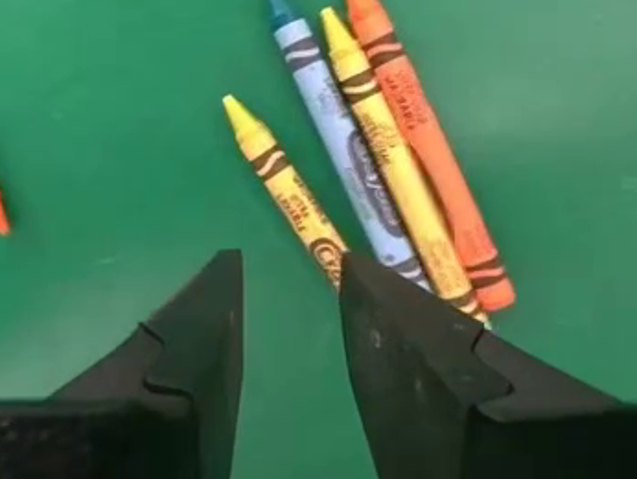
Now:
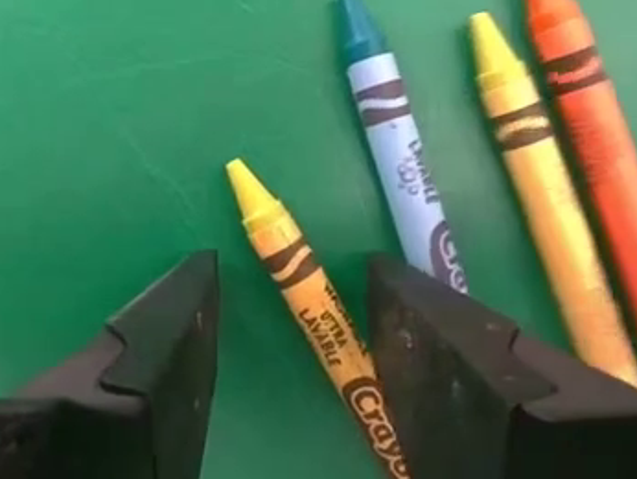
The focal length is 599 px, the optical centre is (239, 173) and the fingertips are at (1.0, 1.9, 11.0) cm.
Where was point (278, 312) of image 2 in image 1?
[262, 196]
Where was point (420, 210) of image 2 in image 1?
[336, 125]
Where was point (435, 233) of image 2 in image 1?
[350, 138]
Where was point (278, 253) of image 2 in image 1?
[259, 156]
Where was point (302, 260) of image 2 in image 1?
[276, 160]
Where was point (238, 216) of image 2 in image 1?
[232, 133]
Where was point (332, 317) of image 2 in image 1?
[298, 198]
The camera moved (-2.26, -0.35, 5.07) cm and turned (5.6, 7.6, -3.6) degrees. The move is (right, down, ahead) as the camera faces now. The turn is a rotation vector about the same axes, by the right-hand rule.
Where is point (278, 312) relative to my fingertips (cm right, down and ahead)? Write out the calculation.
Same point in image 1: (262, 196)
Lens distortion: small
Corrected for the turn = (262, 196) rotated by (-5.6, -7.6, 3.6) degrees = (179, 254)
Shift in x = 179 - 278 = -99 px
Pixels from centre = 179 - 239 = -60 px
Depth = (focal length * move right - pixels from centre * move ahead) / shift = (599 * (-2.26) - (-60) * 5.07) / (-99) = (-1353.74 - (-304.2)) / (-99) = -1049.54 / (-99) = 10.6 cm
Right of the camera = (x - centre x) * depth / focal length = (278 - 239) * 10.6 / 599 = 0.7 cm
Down from the camera = (y - centre y) * depth / focal length = (312 - 173) * 10.6 / 599 = 2.5 cm
Offset = (right, down, depth) - fingertips = (0.7, 2.5, 10.6) - (1.0, 1.9, 11.0) = (-0.3, 0.6, -0.4) cm
Between the fingers? yes
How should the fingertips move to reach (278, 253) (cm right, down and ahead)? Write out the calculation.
Same point in image 1: (259, 156)
Lens distortion: small
Corrected for the turn = (259, 156) rotated by (-5.6, -7.6, 3.6) degrees = (178, 214)
Shift in x = 178 - 278 = -100 px
Pixels from centre = 178 - 239 = -61 px
Depth = (focal length * move right - pixels from centre * move ahead) / shift = (599 * (-2.26) - (-61) * 5.07) / (-100) = (-1353.74 - (-309.27)) / (-100) = -1044.47 / (-100) = 10.4 cm
Right of the camera = (x - centre x) * depth / focal length = (278 - 239) * 10.4 / 599 = 0.7 cm
Down from the camera = (y - centre y) * depth / focal length = (253 - 173) * 10.4 / 599 = 1.4 cm
Offset = (right, down, depth) - fingertips = (0.7, 1.4, 10.4) - (1.0, 1.9, 11.0) = (-0.3, -0.5, -0.6) cm
Between the fingers? yes
